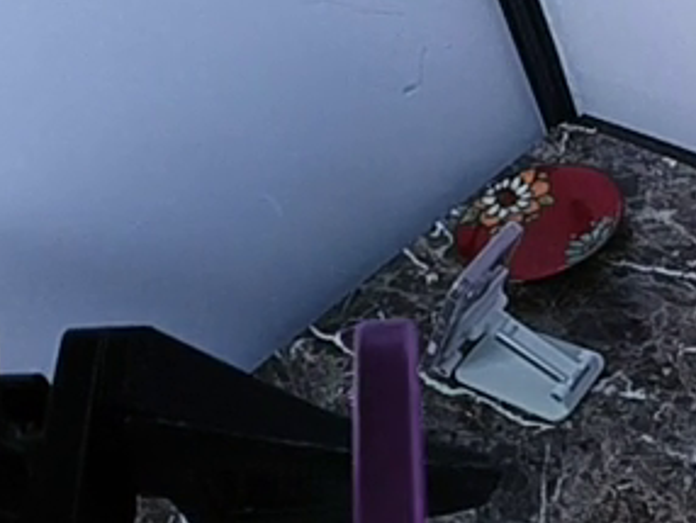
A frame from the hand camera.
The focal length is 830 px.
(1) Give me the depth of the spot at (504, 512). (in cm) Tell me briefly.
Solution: That's 54.6 centimetres.
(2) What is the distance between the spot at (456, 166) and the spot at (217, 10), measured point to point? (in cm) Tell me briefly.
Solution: The distance is about 31.6 centimetres.
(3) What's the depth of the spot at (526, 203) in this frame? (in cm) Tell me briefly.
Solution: About 77.2 centimetres from the camera.
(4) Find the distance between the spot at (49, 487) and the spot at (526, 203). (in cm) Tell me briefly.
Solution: My estimate is 68.1 centimetres.
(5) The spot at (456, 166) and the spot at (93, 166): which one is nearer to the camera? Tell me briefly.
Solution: That would be the spot at (93, 166).
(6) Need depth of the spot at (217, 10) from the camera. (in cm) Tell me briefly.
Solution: Roughly 69.4 centimetres from the viewpoint.
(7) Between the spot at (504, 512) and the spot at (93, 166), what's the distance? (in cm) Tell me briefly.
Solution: About 43.3 centimetres.
